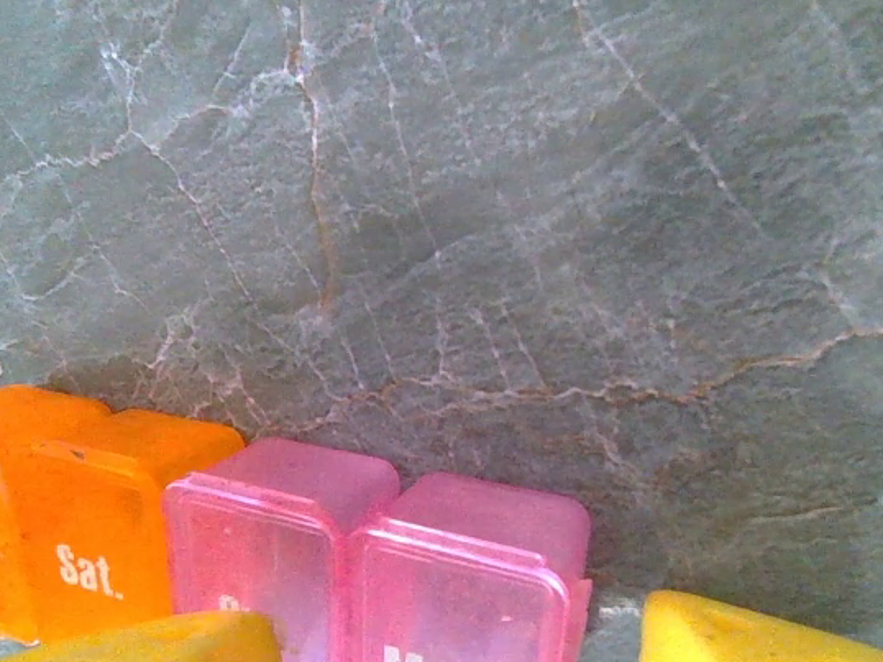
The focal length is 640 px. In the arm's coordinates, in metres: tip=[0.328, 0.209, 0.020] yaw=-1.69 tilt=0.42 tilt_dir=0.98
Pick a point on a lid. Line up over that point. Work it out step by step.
Lid: at (468, 615)
Going straight down, the gripper lands at: (450, 620)
Error right in the image ≈ 0.007 m
Error up in the image ≈ 0.011 m
Image right, in the arm's axes = (cos(yaw), sin(yaw)) = (cos(-1.69), sin(-1.69)) = (-0.119, -0.993)
Image up, in the arm's axes = (-sin(yaw), cos(yaw)) = (0.993, -0.119)
Move = error right × image right + error up × image up = 0.007 × (-0.119, -0.993) + 0.011 × (0.993, -0.119) = (0.010, -0.008) m
Target = tip + move = (0.328, 0.209) + (0.010, -0.008) = (0.338, 0.201) m
Length of the move = √(0.010² + (-0.008)²) = 0.013 m
Lined up to begin with (within 0.02 m)? 0.013 < 0.02, so yes
